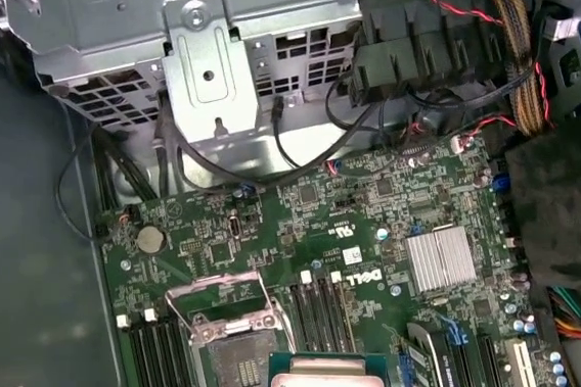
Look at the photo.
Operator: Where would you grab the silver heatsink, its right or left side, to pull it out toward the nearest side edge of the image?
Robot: right
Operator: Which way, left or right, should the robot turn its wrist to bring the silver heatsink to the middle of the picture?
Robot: right
